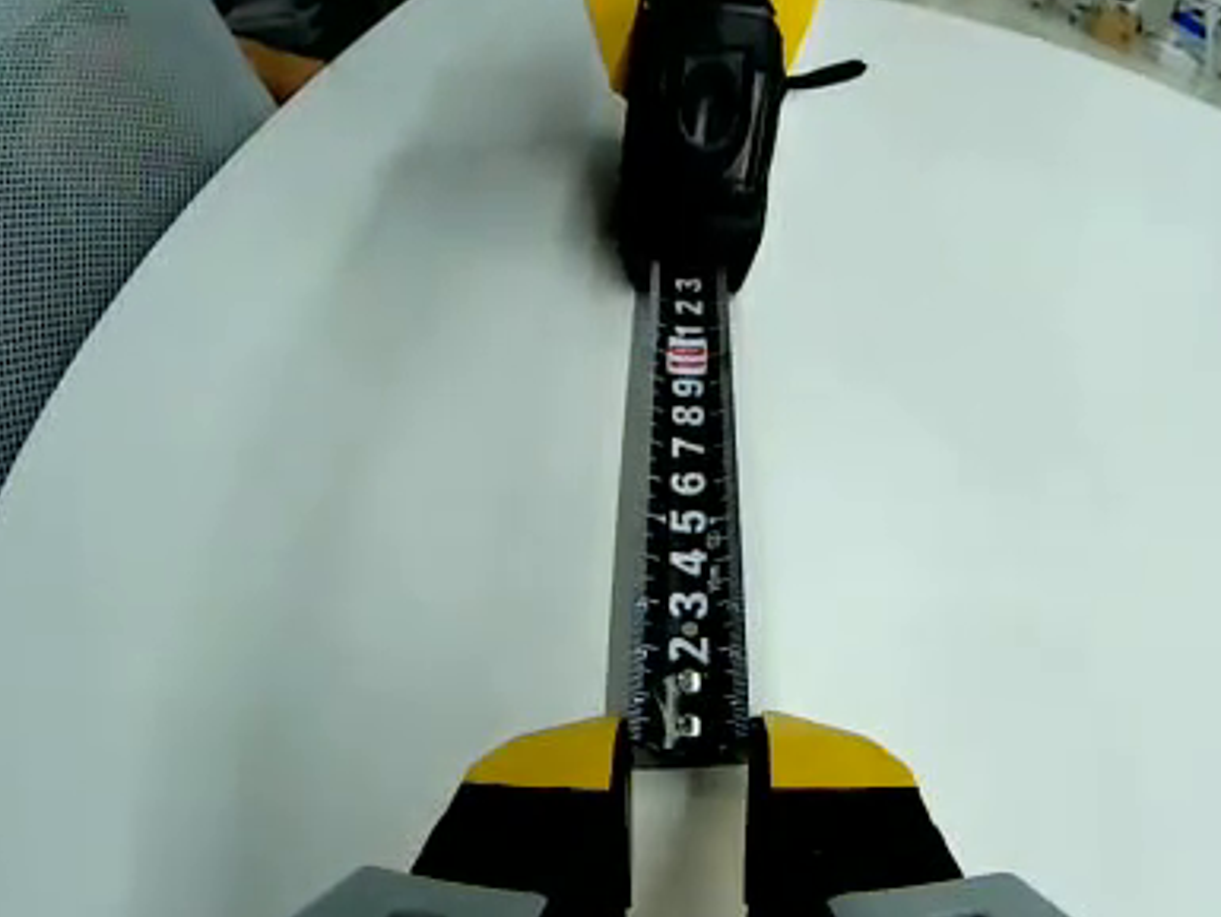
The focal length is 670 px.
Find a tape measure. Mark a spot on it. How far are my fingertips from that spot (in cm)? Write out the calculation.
Where the fingertips would meet: pixel (715, 698), depth ≈ 12.5 cm
Tape measure: pixel (689, 620), depth ≈ 13.3 cm
Forward = object depth − fingertip depth = 13.3 − 12.5 = 0.8 cm
Right of the fingertips ≈ -0.5 cm
Down from the fingertips ≈ -1.5 cm
Total distance = √(forward² + right² + down²) = √(0.8² + (-0.5)² + (-1.5)²) = 1.8 cm
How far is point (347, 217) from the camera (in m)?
0.231
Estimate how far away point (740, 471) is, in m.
0.172
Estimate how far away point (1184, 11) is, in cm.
313.6
